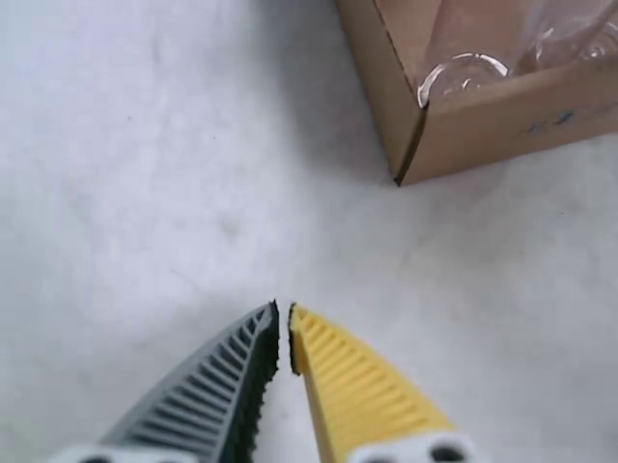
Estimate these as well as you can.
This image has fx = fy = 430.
Query: What's the distance from my viewpoint to point (88, 45)? A rough figure will do.
Result: 202 mm
Query: What's the distance from my viewpoint to point (33, 265)? A rough figure will do.
Result: 180 mm
Query: What's the distance from my viewpoint to point (275, 421)? A rough figure will do.
Result: 160 mm
Query: What's the distance from my viewpoint to point (147, 164)? A rough figure will do.
Result: 186 mm
Query: What's the distance from my viewpoint to point (469, 243)? A rough figure will do.
Result: 169 mm
Query: What's the distance from my viewpoint to point (328, 265)? A rough figure will do.
Result: 172 mm
